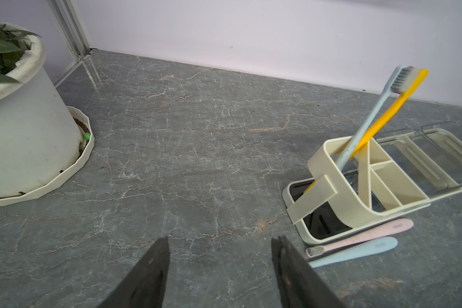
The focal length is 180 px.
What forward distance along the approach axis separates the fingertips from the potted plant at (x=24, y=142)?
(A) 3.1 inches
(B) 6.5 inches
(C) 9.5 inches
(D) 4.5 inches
D
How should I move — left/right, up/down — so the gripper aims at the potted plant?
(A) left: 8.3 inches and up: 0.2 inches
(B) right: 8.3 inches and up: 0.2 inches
A
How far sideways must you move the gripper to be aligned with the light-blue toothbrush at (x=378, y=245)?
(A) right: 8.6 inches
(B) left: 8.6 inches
A
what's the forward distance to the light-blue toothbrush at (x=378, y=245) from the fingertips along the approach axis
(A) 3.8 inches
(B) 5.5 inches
A
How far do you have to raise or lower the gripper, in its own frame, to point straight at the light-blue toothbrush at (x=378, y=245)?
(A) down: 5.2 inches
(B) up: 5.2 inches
A
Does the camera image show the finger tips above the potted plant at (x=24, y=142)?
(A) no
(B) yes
A
